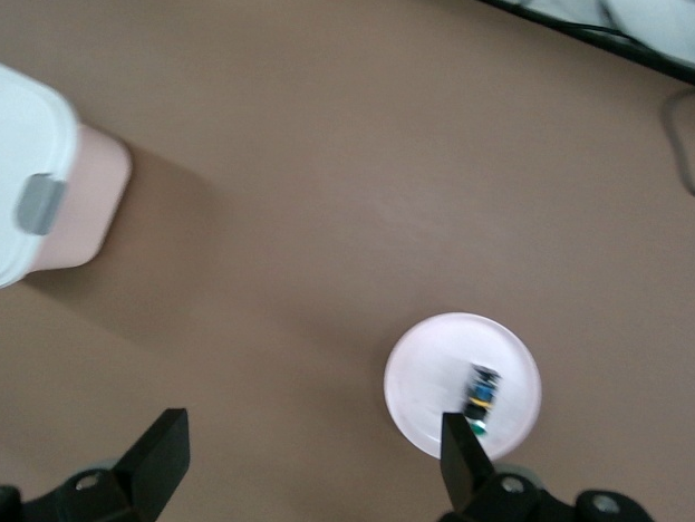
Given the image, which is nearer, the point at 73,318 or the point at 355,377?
the point at 355,377

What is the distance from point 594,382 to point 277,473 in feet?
1.39

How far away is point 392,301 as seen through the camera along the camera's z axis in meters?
0.56

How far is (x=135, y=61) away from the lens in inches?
24.21

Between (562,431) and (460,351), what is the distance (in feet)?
0.52

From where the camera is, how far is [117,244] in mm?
614

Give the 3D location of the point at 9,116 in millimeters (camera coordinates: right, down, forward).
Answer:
(-362, -155, 460)

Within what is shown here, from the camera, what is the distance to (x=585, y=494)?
100mm

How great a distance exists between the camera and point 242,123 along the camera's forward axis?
1.939ft

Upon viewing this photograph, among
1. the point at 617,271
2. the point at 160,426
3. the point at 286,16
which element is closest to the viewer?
the point at 160,426

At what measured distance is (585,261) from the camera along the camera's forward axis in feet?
1.73

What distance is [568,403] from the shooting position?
20.73 inches

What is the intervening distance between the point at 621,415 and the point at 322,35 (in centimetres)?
61.5

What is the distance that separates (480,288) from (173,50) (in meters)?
0.53

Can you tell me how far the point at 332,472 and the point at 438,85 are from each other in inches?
20.63

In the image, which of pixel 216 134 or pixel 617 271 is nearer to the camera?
pixel 617 271

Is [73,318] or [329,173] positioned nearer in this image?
[329,173]

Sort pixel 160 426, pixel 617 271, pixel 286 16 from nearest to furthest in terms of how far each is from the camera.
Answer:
1. pixel 160 426
2. pixel 617 271
3. pixel 286 16

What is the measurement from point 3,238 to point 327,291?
1.200 ft

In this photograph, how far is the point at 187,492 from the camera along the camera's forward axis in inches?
23.30

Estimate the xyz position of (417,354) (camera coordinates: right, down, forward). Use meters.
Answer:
(0.088, 0.117, 0.541)

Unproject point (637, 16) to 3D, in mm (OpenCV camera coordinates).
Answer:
(329, -278, 488)

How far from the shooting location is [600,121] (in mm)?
526
